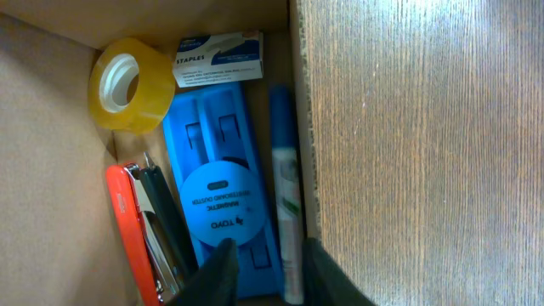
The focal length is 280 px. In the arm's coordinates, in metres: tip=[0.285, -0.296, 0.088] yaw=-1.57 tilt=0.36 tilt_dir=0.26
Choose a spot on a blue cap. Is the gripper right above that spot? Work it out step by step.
Blue cap: at (284, 114)
Where the gripper would land: (284, 187)
Offset right in the image ≈ 0.001 m
Offset up in the image ≈ 0.050 m
Image right, in the arm's axes = (cos(yaw), sin(yaw)) = (cos(-1.57), sin(-1.57)) = (0.001, -1.000)
Image up, in the arm's axes = (-sin(yaw), cos(yaw)) = (1.000, 0.001)
Move = offset right · image right + offset up · image up = 0.001 · (0.001, -1.000) + 0.050 · (1.000, 0.001) = (0.050, -0.001) m
Target = tip + move = (0.285, -0.296) + (0.050, -0.001) = (0.335, -0.297) m
Length of the move = √(0.050² + (-0.001)²) = 0.050 m
Lined up (within 0.02 m)? 0.050 ≥ 0.02, so no
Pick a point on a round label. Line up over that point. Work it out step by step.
Round label: at (222, 195)
Where the gripper would land: (284, 187)
Offset right in the image ≈ -0.036 m
Offset up in the image ≈ 0.001 m
Image right, in the arm's axes = (cos(yaw), sin(yaw)) = (cos(-1.57), sin(-1.57)) = (0.001, -1.000)
Image up, in the arm's axes = (-sin(yaw), cos(yaw)) = (1.000, 0.001)
Move = offset right · image right + offset up · image up = -0.036 · (0.001, -1.000) + 0.001 · (1.000, 0.001) = (0.001, 0.036) m
Target = tip + move = (0.285, -0.296) + (0.001, 0.036) = (0.286, -0.260) m
Length of the move = √(0.001² + 0.036²) = 0.036 m
Lined up before the move (within 0.02 m)? 0.036 ≥ 0.02, so no
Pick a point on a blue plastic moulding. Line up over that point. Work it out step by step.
Blue plastic moulding: at (208, 132)
Where the gripper would land: (284, 187)
Offset right in the image ≈ -0.045 m
Offset up in the image ≈ 0.039 m
Image right, in the arm's axes = (cos(yaw), sin(yaw)) = (cos(-1.57), sin(-1.57)) = (0.001, -1.000)
Image up, in the arm's axes = (-sin(yaw), cos(yaw)) = (1.000, 0.001)
Move = offset right · image right + offset up · image up = -0.045 · (0.001, -1.000) + 0.039 · (1.000, 0.001) = (0.039, 0.045) m
Target = tip + move = (0.285, -0.296) + (0.039, 0.045) = (0.324, -0.251) m
Length of the move = √(0.039² + 0.045²) = 0.060 m
Lined up before the move (within 0.02 m)? 0.060 ≥ 0.02, so no
